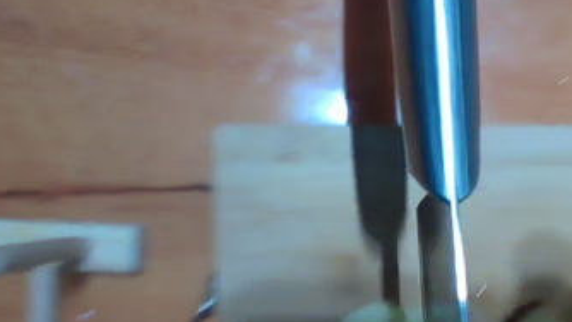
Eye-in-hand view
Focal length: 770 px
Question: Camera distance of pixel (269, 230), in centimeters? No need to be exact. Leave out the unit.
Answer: 32

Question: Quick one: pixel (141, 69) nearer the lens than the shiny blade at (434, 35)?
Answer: No.

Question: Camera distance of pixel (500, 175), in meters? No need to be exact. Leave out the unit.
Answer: 0.32

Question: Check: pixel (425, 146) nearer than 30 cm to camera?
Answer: Yes.

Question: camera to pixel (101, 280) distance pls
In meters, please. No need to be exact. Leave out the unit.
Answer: 0.34

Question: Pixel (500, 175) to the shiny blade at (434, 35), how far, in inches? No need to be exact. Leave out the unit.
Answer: 6

